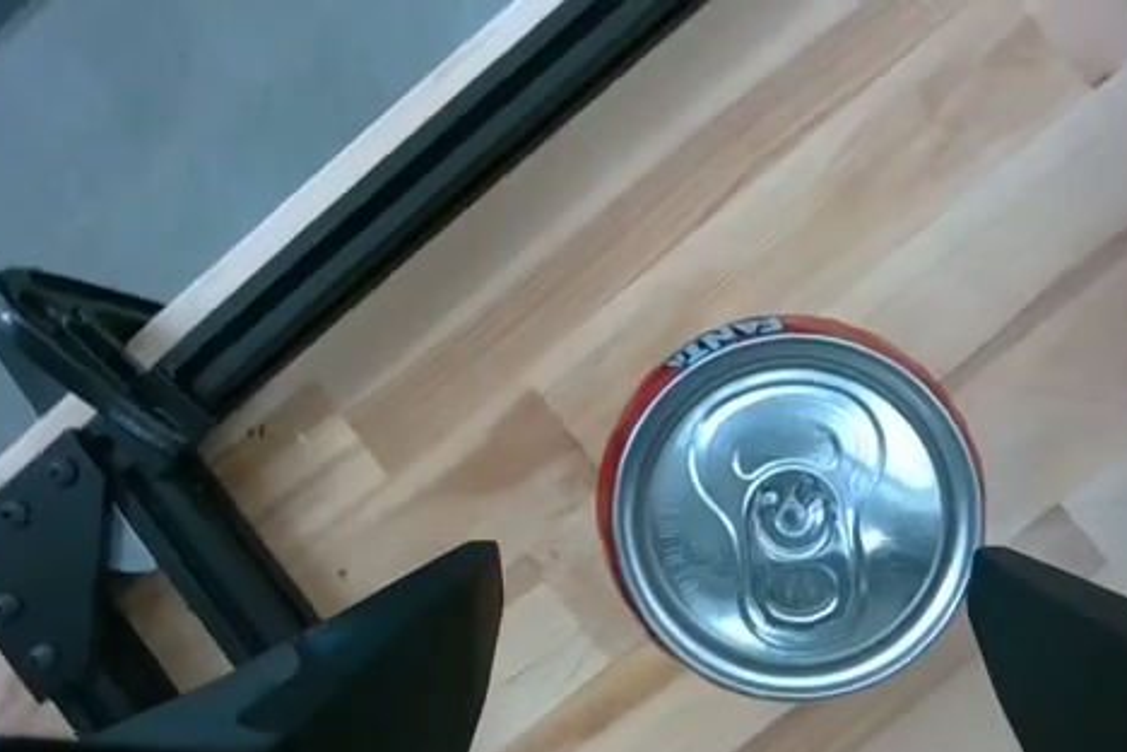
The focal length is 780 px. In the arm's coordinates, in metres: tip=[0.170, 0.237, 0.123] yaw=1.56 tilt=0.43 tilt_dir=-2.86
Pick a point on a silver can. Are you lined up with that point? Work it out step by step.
Silver can: pixel (791, 507)
Spot straight below the gripper: (740, 572)
Offset right in the image ≈ 0.008 m
Offset up in the image ≈ 0.010 m
Image right, in the arm's axes = (cos(yaw), sin(yaw)) = (cos(1.56), sin(1.56)) = (0.011, 1.000)
Image up, in the arm's axes = (-sin(yaw), cos(yaw)) = (-1.000, 0.011)
Move = offset right * image right + offset up * image up = 0.008 * (0.011, 1.000) + 0.010 * (-1.000, 0.011) = (-0.010, 0.008) m
Target = tip + move = (0.170, 0.237) + (-0.010, 0.008) = (0.160, 0.245) m
Length of the move = sqrt((-0.010)^2 + 0.008^2) = 0.013 m
Lined up (within 0.02 m)? 0.013 < 0.02, so yes
